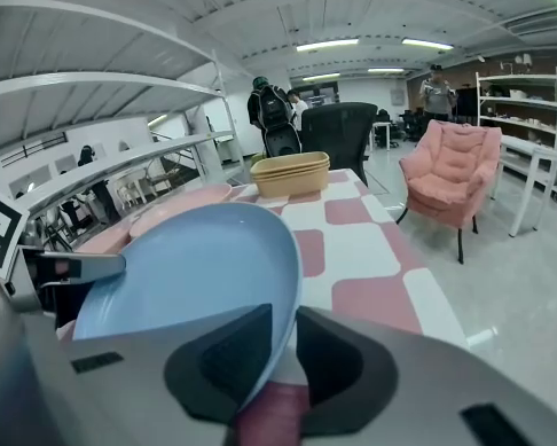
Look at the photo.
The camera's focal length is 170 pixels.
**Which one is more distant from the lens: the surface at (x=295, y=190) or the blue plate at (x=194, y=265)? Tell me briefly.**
I think the surface at (x=295, y=190).

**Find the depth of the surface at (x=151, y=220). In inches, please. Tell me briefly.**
About 15.0 inches.

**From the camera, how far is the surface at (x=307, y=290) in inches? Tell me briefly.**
Approximately 5.8 inches.

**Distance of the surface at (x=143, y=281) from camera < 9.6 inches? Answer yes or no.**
Yes

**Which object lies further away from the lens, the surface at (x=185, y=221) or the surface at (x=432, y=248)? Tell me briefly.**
My answer is the surface at (x=432, y=248).

